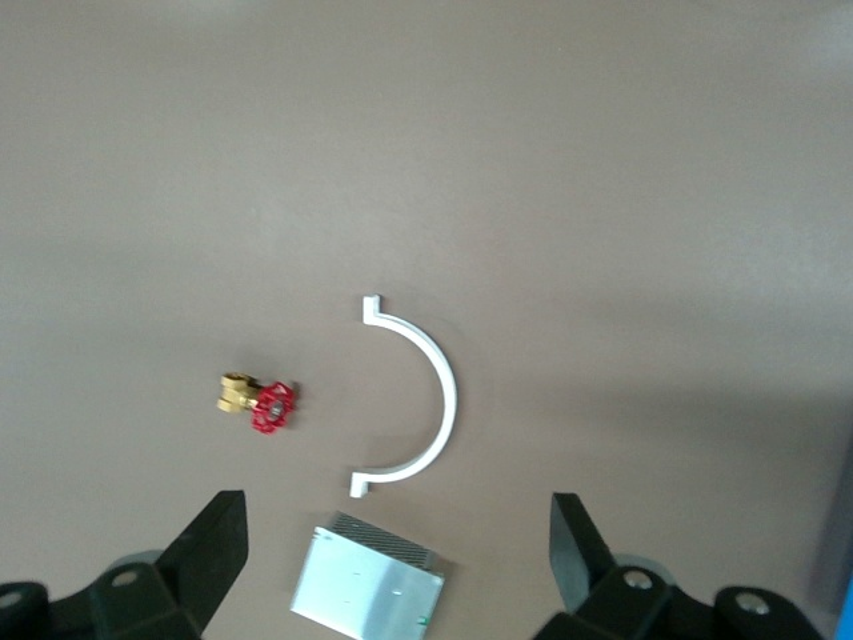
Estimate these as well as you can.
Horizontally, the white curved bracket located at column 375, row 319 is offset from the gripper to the left.
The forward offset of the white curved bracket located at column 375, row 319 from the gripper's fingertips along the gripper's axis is 32.0 cm.
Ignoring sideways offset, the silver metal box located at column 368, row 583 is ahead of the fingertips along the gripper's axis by 31.4 cm.
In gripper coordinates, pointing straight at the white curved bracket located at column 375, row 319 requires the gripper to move up.
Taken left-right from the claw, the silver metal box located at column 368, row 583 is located 5.0 cm left.
